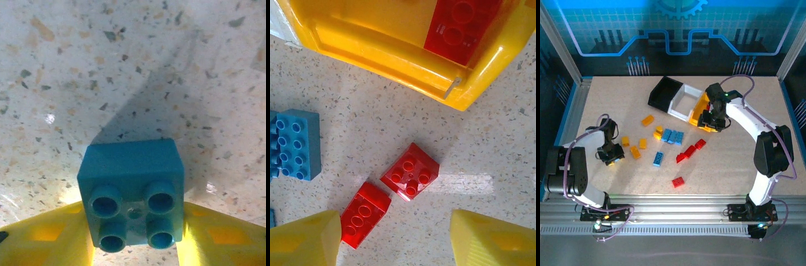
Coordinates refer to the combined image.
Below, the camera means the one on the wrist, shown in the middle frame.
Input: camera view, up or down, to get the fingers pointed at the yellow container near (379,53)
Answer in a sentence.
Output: Move the hand up.
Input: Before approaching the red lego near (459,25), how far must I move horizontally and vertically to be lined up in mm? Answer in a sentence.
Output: Shift it 39 millimetres right and 74 millimetres up.
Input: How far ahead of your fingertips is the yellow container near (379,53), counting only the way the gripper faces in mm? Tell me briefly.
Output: Approximately 72 millimetres.
